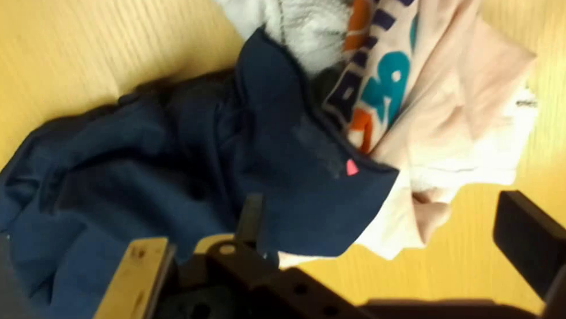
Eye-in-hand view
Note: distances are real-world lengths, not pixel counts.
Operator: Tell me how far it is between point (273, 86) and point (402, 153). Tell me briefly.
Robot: I get 3.8 inches.
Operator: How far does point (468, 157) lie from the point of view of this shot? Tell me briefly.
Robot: It's roughly 11.6 inches from the lens.
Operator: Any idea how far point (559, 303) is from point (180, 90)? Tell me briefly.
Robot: Roughly 10.5 inches in a straight line.
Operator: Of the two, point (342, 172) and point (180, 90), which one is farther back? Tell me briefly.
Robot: Point (180, 90) is the farther one.
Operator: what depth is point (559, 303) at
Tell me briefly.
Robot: About 3.2 inches.
